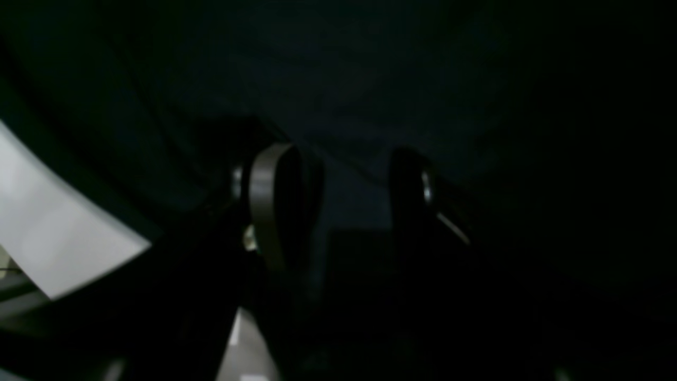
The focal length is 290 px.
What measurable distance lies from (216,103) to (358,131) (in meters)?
0.074

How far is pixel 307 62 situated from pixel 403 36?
5.2cm

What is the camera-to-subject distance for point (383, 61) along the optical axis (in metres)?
0.147

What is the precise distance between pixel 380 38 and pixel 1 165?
0.703 ft

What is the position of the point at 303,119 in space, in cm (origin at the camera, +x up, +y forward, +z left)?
(3.6, 14.5, 1.7)

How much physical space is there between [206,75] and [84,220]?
0.100m

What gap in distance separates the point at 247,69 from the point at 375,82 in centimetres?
6.5

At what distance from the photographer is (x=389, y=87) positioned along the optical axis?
0.144 metres

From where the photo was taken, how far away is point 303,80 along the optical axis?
0.481ft

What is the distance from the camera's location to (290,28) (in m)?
0.147

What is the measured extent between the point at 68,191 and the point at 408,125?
0.182m

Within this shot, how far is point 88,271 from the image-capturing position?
152 millimetres

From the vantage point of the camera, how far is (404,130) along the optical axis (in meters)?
0.145

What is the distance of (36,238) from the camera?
15.2 cm

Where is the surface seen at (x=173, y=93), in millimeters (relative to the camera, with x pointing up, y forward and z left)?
(49, 145, 83)

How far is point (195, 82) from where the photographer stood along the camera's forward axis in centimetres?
14.6

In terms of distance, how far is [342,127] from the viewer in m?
0.144

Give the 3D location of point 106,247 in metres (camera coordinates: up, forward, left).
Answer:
(-0.030, 0.152, 0.122)
